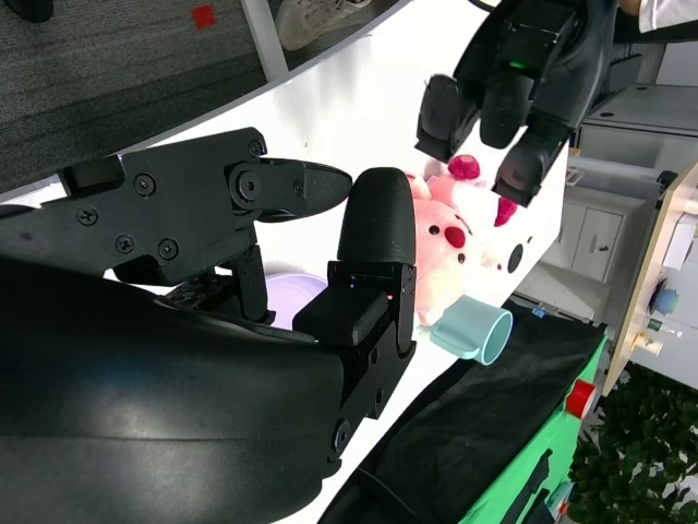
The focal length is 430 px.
Need the closer of the spot at pixel (x=142, y=179) and the spot at pixel (x=543, y=361) to the camera. -> the spot at pixel (x=142, y=179)
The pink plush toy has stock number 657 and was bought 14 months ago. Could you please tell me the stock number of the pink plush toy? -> 657
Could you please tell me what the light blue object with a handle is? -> A cup (mug)
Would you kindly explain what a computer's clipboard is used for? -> It temporarily holds copied or cut data so that it can be pasted elsewhere.
nearer the camera? the doll seen at (x=458, y=246) or the spot at pixel (x=220, y=64) -> the doll seen at (x=458, y=246)
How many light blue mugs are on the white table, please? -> One
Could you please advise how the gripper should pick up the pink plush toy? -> Squeeze its soft body gently
